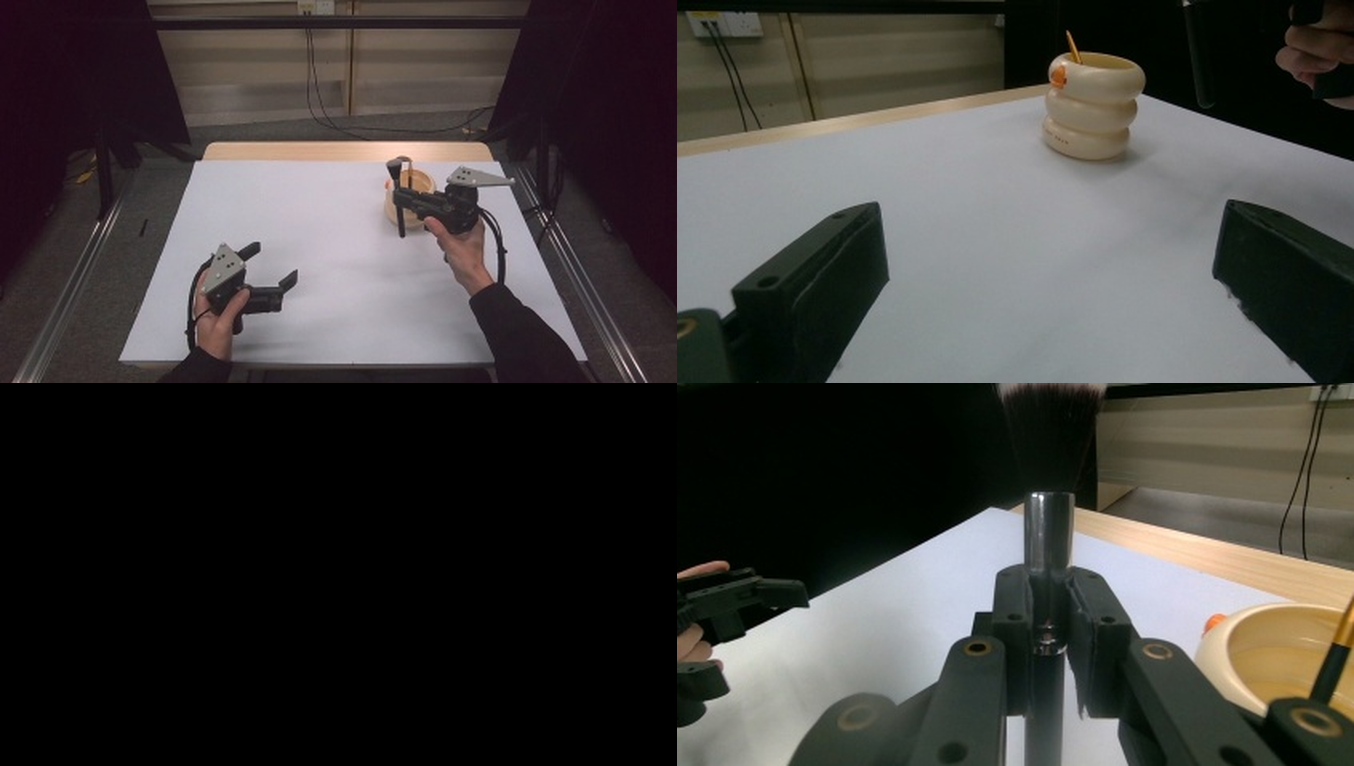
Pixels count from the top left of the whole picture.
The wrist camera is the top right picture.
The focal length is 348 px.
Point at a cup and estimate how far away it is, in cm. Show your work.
Pixel: (1093, 108)
Edges: (1049, 88), (1135, 113)
Apparent size = sqrt((1135 - 1049)**2 + (113 - 88)**2) = 90 px
Actual size ~ 9.4 cm
Depth = focal length * actual size / apparent size = 348 * 9.4 / 90 = 36.3 cm
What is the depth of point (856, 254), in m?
0.076
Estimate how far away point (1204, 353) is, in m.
0.193
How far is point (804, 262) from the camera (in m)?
0.063
